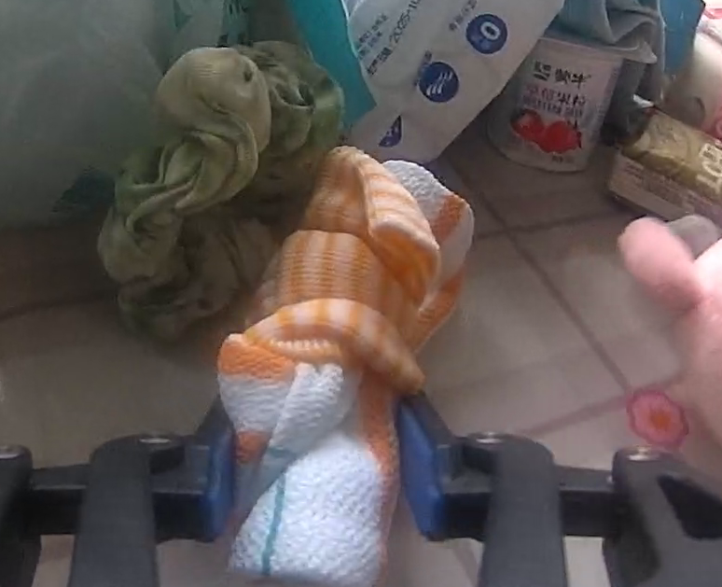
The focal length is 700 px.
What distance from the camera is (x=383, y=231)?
146 millimetres

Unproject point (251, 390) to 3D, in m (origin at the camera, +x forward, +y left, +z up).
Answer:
(0.129, 0.020, -0.018)

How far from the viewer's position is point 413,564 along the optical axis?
0.539ft

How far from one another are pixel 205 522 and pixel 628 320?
0.580ft

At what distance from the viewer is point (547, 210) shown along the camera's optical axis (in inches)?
10.63

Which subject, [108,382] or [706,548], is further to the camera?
[108,382]

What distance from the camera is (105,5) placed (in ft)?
0.522

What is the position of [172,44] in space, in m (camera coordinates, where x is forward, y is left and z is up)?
(0.181, 0.053, 0.070)

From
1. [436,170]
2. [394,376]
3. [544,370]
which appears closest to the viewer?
[394,376]

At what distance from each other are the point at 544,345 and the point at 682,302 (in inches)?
2.27

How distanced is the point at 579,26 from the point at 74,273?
0.687 ft

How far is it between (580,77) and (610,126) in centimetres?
5.0

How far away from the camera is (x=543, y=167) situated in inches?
11.40

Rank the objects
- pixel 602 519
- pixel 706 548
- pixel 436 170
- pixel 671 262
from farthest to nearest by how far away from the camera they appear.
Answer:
1. pixel 436 170
2. pixel 671 262
3. pixel 602 519
4. pixel 706 548

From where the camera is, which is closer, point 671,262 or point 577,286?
point 671,262

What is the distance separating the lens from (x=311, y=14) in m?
0.204

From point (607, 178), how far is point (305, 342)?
206 millimetres

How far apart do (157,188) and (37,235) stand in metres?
0.088

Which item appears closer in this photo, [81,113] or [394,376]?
[394,376]

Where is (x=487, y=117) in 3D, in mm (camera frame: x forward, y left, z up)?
(297, -56, 77)

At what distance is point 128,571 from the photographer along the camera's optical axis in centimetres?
6.9

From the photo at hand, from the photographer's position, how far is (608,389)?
0.692 feet

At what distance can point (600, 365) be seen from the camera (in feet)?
0.713
